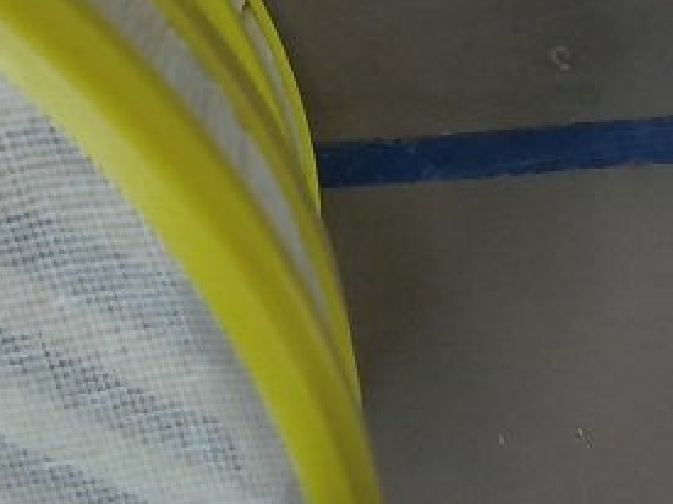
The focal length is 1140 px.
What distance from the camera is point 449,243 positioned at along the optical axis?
0.249 m

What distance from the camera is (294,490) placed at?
15.0 cm

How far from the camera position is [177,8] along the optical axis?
12.7 centimetres

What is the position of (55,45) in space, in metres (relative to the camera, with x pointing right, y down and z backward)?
(-0.026, -0.019, -0.102)

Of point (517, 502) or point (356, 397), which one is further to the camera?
point (517, 502)

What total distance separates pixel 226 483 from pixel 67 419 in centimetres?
2.3

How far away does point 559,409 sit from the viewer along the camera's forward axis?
0.262 m

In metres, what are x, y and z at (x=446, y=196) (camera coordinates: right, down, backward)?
(0.023, -0.012, -0.245)

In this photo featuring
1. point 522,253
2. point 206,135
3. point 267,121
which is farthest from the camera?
point 522,253

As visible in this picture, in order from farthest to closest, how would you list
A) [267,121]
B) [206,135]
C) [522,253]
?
[522,253] → [267,121] → [206,135]

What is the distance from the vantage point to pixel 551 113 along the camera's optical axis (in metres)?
0.241

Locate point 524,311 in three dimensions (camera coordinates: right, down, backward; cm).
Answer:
(4.1, 1.3, -25.4)

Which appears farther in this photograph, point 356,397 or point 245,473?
point 245,473

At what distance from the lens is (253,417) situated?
0.149 m

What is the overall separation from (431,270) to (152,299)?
114 mm

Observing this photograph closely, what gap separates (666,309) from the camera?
256 mm

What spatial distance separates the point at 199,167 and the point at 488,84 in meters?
0.140

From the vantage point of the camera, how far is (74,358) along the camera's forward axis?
0.489ft

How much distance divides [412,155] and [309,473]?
13.1 centimetres

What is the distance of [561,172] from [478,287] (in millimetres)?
31

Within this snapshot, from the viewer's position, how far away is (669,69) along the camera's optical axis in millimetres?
239

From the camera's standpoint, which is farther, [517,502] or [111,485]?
[517,502]
